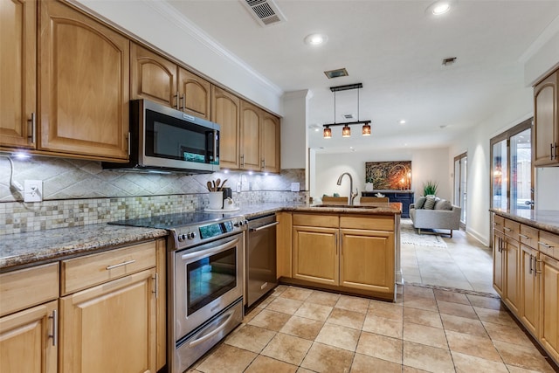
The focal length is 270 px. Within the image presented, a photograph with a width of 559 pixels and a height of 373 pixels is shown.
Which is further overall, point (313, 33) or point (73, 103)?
point (313, 33)

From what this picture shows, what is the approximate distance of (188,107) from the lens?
2.19 meters

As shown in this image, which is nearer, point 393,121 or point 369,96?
point 369,96

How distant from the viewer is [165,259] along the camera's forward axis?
1.57m

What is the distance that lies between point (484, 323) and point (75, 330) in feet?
9.29

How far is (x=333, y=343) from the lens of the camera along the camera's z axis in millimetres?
1949

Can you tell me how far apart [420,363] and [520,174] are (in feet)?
11.8

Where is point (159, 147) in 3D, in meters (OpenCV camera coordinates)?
(-0.82, -0.27, 1.83)

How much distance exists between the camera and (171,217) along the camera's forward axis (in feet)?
7.00

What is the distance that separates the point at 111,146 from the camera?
163cm

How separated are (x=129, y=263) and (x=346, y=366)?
1444 millimetres

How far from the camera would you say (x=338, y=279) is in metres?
2.82

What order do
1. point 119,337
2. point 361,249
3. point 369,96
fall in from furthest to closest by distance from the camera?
1. point 369,96
2. point 361,249
3. point 119,337

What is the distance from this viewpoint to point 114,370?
1308 millimetres

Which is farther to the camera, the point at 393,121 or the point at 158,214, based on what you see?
the point at 393,121

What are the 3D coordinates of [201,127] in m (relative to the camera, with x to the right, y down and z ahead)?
(-0.64, -0.49, 2.21)

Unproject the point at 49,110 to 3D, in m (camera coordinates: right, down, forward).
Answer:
(-1.14, -0.38, 1.33)

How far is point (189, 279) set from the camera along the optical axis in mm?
1686

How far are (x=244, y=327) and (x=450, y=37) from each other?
296cm

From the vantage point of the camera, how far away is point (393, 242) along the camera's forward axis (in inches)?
102

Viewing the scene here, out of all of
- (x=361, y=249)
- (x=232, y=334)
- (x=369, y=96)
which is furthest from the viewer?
(x=369, y=96)

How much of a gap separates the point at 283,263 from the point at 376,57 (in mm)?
2365

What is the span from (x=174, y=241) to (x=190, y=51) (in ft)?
5.10
